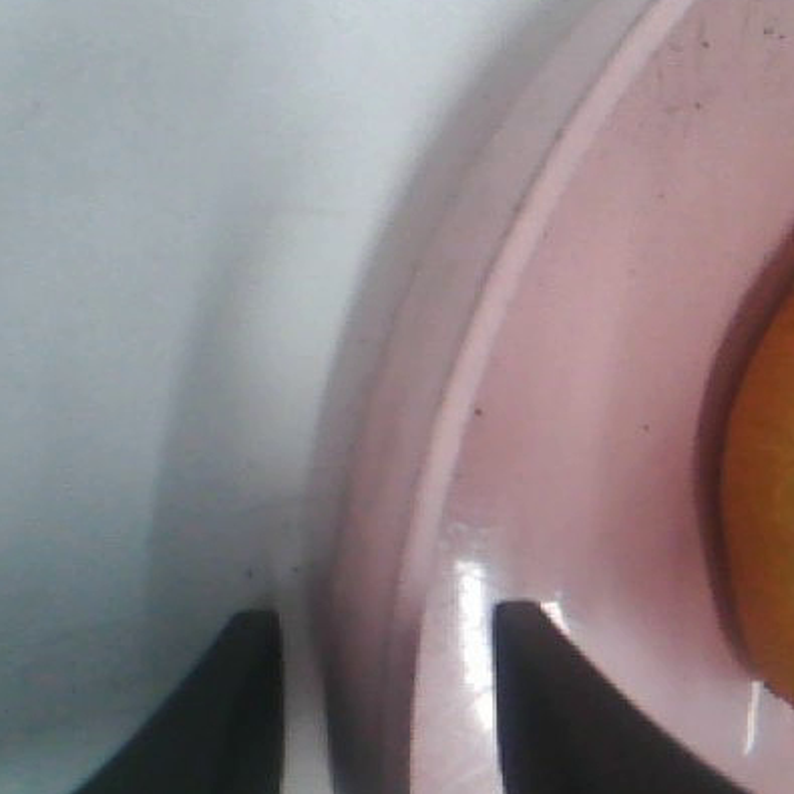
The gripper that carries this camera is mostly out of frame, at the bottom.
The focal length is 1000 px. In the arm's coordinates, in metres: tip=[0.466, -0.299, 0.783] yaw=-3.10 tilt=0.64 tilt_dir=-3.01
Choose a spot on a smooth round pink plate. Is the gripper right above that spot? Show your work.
Smooth round pink plate: at (579, 415)
Going straight down, the gripper lands at: (362, 707)
Error right in the picture ≈ 0.041 m
Error up in the picture ≈ 0.029 m
Picture right, in the arm's axes = (cos(yaw), sin(yaw)) = (cos(-3.10), sin(-3.10)) = (-0.999, -0.042)
Picture up, in the arm's axes = (-sin(yaw), cos(yaw)) = (0.042, -0.999)
Move = error right × picture right + error up × picture up = 0.041 × (-0.999, -0.042) + 0.029 × (0.042, -0.999) = (-0.040, -0.031) m
New position = tip + move = (0.466, -0.299) + (-0.040, -0.031) = (0.426, -0.330) m
Length of the move = √((-0.040)² + (-0.031)²) = 0.051 m
Lined up (within 0.02 m)? 0.051 ≥ 0.02, so no
